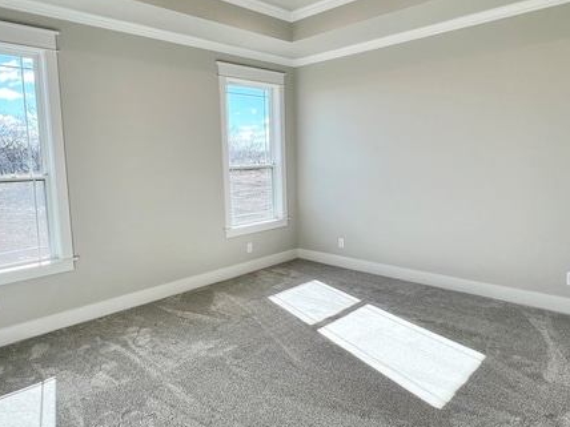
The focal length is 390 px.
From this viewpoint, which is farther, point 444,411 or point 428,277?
point 428,277

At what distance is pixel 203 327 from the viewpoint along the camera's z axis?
11.0ft

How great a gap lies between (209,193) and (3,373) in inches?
94.3

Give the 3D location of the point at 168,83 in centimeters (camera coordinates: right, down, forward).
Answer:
(-119, -133, 389)

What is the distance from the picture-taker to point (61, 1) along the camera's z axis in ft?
9.82

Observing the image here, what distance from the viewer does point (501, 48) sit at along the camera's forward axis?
11.5ft

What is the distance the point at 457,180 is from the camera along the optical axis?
3.94 metres

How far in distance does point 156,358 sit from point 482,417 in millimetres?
2143

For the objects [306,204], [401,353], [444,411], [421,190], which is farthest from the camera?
[306,204]

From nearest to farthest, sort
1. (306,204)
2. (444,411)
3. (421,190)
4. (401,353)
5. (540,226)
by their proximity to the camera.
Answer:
(444,411), (401,353), (540,226), (421,190), (306,204)

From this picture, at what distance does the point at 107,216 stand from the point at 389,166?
3.01 meters

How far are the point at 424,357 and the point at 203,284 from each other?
2481 millimetres

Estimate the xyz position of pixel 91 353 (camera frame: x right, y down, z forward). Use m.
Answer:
(-1.46, 1.05, 2.96)

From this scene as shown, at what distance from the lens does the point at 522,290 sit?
144 inches

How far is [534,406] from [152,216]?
3377 millimetres

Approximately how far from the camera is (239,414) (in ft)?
7.41

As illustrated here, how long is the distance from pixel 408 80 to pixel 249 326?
3.00 m

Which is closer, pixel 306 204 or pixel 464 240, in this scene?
pixel 464 240

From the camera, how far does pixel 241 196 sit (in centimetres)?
480

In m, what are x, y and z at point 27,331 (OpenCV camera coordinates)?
(-2.10, 0.96, 3.18)

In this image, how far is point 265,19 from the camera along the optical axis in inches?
157

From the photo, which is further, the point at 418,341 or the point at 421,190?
the point at 421,190

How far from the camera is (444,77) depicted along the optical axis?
3882 millimetres
